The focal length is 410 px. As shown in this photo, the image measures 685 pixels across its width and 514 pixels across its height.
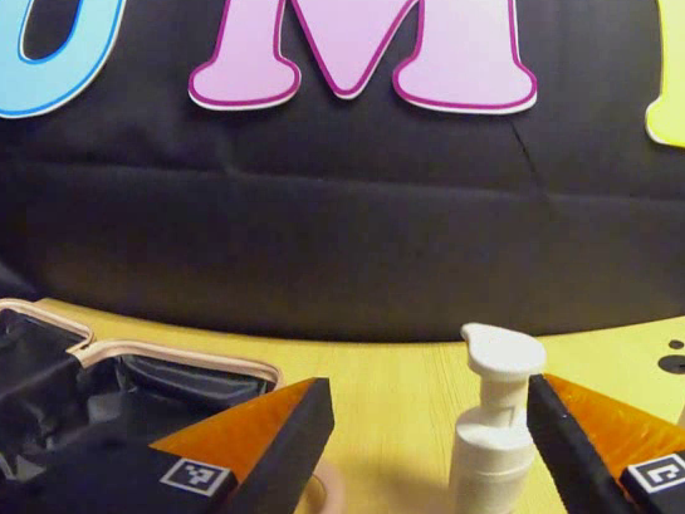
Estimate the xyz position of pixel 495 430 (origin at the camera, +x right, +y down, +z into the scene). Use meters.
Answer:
(0.066, 0.096, 0.168)

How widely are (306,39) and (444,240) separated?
0.282 metres

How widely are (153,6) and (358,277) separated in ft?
1.397

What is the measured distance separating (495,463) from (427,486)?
6.30 inches

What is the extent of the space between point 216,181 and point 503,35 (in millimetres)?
349

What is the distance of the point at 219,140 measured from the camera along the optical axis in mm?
399

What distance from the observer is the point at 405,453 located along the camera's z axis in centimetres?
32.9

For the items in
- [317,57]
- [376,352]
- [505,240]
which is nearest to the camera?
[317,57]

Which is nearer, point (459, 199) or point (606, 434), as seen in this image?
point (606, 434)

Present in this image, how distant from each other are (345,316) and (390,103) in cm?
29.0

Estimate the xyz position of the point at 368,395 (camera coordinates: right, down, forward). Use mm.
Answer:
(21, 172, 424)

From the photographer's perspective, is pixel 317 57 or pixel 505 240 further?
pixel 505 240

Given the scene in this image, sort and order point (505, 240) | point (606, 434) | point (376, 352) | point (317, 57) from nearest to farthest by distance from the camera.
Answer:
point (606, 434) → point (317, 57) → point (505, 240) → point (376, 352)

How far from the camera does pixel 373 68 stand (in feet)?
1.164

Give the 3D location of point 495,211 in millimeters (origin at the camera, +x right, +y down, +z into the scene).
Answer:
(164, -54, 414)

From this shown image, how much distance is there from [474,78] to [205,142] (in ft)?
0.947

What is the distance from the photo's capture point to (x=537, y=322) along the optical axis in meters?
0.492

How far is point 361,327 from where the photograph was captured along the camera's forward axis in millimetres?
515

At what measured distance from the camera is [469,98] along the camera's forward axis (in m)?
0.361

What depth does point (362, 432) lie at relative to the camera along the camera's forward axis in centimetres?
36.4

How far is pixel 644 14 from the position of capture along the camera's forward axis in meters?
0.301

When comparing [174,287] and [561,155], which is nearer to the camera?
[561,155]

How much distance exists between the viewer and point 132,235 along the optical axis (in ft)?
1.564
